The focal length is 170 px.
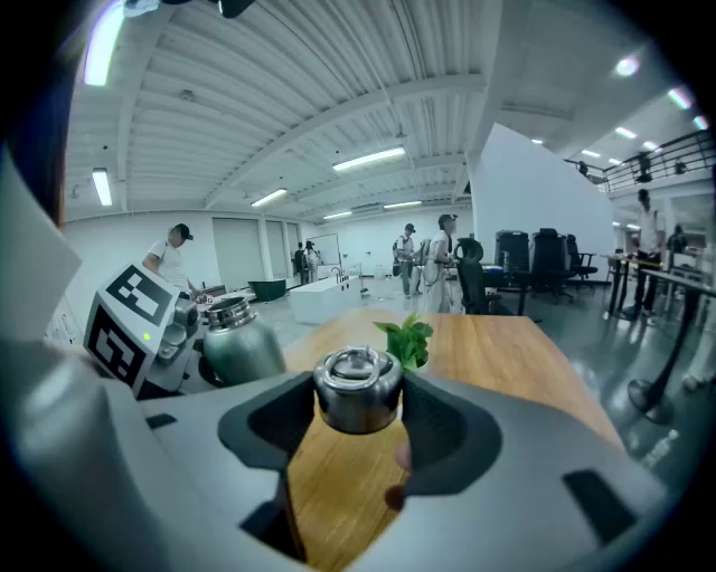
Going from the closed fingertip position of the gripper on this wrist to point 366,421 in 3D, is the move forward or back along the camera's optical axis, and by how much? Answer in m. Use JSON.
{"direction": "back", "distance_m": 0.024}

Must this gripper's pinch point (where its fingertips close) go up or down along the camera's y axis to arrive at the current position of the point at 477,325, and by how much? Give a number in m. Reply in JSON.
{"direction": "down", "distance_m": 0.119}

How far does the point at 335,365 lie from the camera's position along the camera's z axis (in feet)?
0.316

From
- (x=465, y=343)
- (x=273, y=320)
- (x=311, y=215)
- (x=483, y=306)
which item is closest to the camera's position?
(x=465, y=343)

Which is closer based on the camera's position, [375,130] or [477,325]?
[477,325]

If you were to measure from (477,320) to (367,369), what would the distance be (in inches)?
32.49

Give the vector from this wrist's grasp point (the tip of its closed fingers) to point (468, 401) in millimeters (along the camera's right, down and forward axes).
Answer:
(54, -4, -50)

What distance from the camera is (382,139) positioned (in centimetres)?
236.3

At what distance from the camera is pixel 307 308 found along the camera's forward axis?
3.198 metres

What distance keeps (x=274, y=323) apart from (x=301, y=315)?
2.125 ft

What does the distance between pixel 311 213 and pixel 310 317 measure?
3.773 metres

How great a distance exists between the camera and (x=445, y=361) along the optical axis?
1.515 ft

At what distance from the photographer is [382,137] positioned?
2328 millimetres

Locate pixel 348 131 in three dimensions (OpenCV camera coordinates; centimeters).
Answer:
(-16.7, -243.1, 208.4)

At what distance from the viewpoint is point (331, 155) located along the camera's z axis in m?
2.759

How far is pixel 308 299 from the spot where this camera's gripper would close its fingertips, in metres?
3.191

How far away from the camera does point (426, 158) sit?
117.85 inches

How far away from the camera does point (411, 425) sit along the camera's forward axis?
3.38 inches

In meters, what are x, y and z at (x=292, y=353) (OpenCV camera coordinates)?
(-0.258, 0.261, 0.606)

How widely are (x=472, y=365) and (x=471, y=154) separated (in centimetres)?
392.3

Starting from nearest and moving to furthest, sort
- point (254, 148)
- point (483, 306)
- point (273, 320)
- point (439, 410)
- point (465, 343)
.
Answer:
point (439, 410) → point (465, 343) → point (483, 306) → point (254, 148) → point (273, 320)

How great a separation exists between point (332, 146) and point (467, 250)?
289.0 centimetres

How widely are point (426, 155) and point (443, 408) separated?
4.273 metres

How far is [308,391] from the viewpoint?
9.2cm

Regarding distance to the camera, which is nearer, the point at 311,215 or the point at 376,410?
the point at 376,410

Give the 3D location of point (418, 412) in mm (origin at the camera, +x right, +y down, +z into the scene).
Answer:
(34, 71, 79)

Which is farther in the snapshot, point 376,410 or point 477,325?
point 477,325
